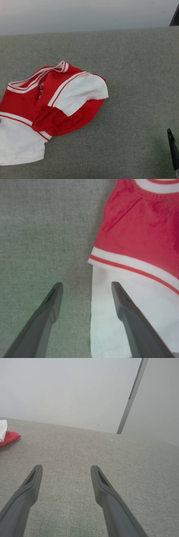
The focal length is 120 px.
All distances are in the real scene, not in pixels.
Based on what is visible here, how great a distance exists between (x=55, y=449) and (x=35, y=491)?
0.683ft

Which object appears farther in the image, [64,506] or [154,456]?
[154,456]

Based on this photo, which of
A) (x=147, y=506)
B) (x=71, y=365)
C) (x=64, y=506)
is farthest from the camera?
(x=71, y=365)

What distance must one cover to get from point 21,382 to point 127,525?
70.2 cm

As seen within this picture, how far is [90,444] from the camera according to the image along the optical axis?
333 millimetres

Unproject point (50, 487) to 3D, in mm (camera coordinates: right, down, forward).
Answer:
(-64, 67, 193)

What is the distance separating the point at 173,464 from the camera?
0.342 meters

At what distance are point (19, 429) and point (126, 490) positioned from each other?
320 millimetres

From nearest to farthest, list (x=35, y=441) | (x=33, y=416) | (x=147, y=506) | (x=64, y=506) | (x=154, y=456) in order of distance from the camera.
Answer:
(x=64, y=506)
(x=147, y=506)
(x=35, y=441)
(x=154, y=456)
(x=33, y=416)

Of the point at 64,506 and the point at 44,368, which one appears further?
the point at 44,368

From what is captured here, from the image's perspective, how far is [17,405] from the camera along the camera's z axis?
61.7 centimetres

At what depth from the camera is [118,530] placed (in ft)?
0.198

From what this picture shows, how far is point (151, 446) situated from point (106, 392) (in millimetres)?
321

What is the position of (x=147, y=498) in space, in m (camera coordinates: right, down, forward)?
(0.098, 0.087, 0.224)

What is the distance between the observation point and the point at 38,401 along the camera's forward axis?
1.987ft

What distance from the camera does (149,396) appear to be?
656 mm

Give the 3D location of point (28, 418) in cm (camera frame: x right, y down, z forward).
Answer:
(-34.1, -16.6, 65.1)

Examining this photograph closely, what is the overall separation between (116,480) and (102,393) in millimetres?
467

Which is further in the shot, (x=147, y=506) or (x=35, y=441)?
(x=35, y=441)

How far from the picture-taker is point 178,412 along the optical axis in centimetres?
68.8

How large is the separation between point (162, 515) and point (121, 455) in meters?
0.152

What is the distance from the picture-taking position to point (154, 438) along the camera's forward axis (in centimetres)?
76.2

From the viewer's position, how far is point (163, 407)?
68.1 centimetres
